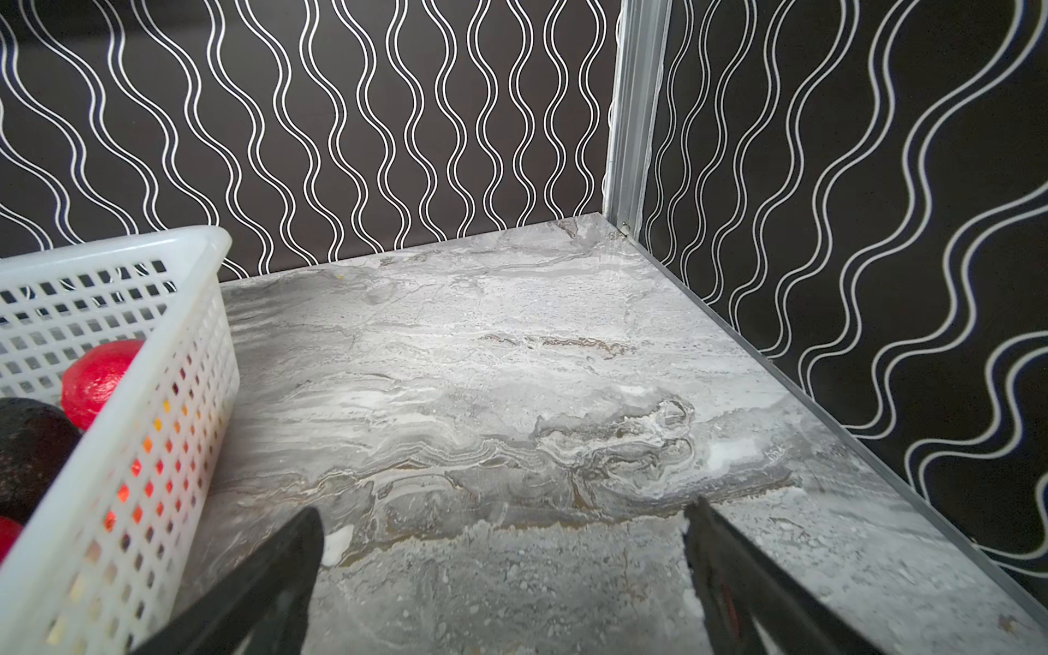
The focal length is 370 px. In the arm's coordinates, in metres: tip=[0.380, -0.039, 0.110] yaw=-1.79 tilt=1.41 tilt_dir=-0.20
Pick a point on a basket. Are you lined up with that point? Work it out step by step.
Basket: at (96, 558)
Going straight down, the gripper lands at: (518, 651)
Gap right in the image ≈ -0.133 m
Gap up in the image ≈ 0.007 m
Image right, in the arm's axes = (cos(yaw), sin(yaw)) = (cos(-1.79), sin(-1.79)) = (-0.217, -0.976)
Image up, in the arm's axes = (-sin(yaw), cos(yaw)) = (0.976, -0.217)
Move = gap right × image right + gap up × image up = -0.133 × (-0.217, -0.976) + 0.007 × (0.976, -0.217) = (0.036, 0.128) m
New position = tip + move = (0.380, -0.039) + (0.036, 0.128) = (0.416, 0.089) m
Length of the move = √(0.036² + 0.128²) = 0.133 m
Lined up (within 0.02 m)? 0.133 ≥ 0.02, so no
